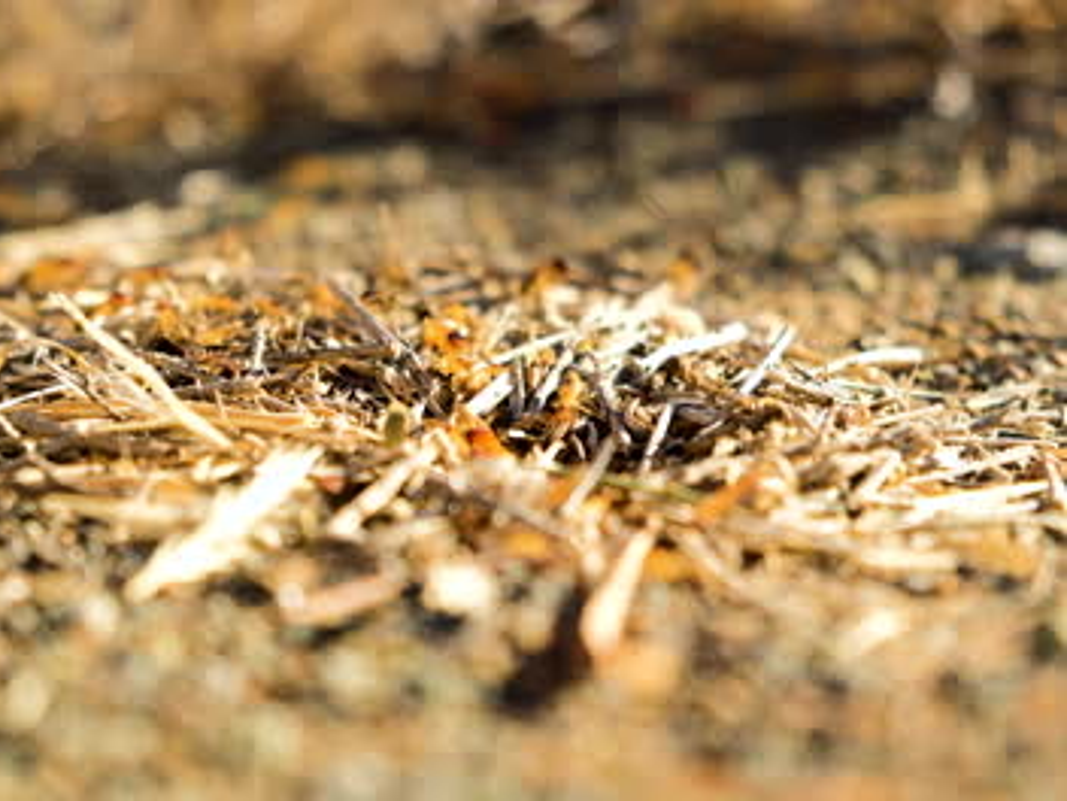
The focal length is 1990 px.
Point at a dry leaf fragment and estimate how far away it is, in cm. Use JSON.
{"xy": [225, 526], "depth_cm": 23.3}
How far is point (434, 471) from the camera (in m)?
0.244
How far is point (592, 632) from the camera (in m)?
0.218
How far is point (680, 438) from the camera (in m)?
0.261
